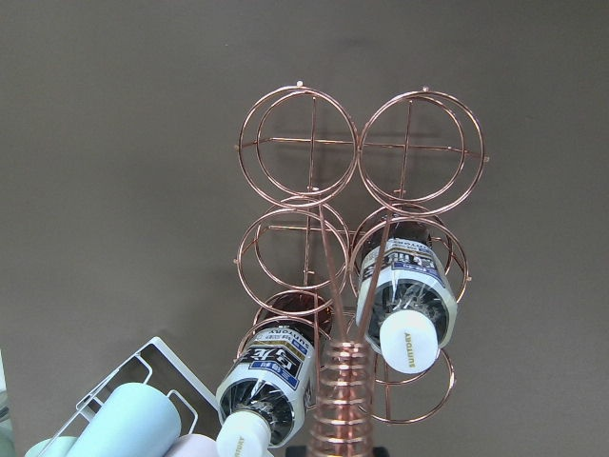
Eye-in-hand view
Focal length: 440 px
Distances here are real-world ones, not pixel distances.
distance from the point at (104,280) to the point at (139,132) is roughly 17.1 cm
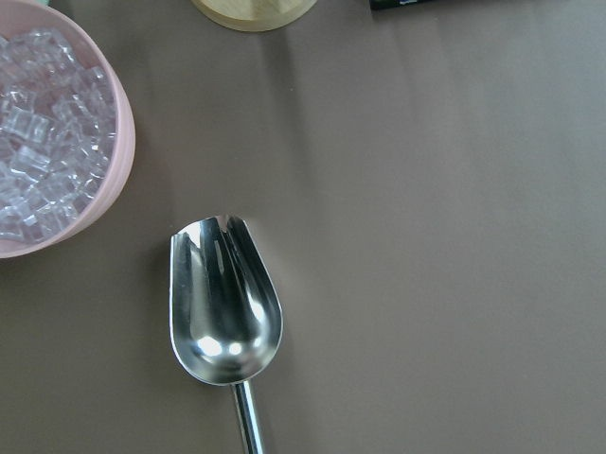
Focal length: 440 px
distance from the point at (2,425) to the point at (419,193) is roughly 45.6 cm
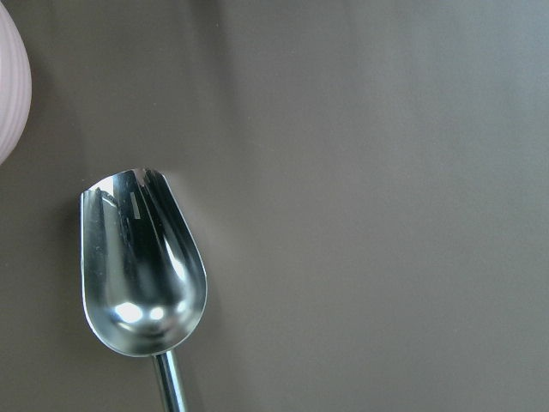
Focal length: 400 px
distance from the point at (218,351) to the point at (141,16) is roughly 29.3 cm
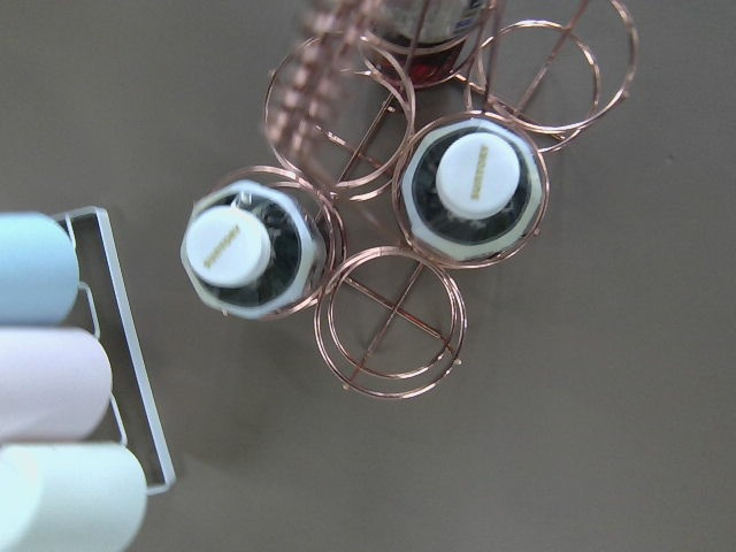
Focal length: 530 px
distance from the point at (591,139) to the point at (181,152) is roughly 28.5 cm
